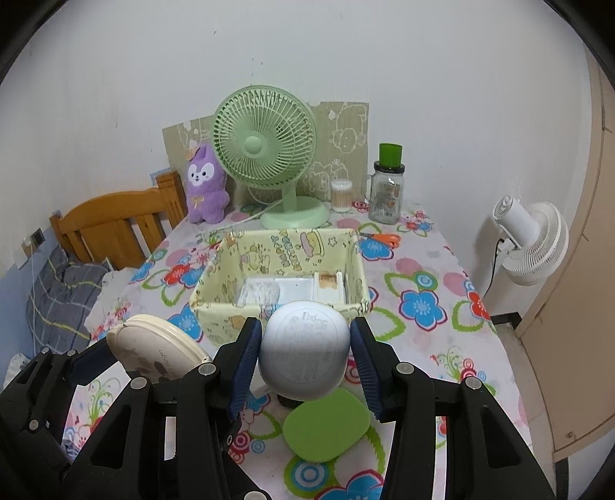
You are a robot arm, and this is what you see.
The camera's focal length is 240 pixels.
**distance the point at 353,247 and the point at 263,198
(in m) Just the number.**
0.449

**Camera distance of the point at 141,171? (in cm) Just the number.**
61.5

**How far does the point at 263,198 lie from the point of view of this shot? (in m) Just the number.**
0.679

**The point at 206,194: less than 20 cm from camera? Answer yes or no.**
no

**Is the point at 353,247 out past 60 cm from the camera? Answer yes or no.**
no

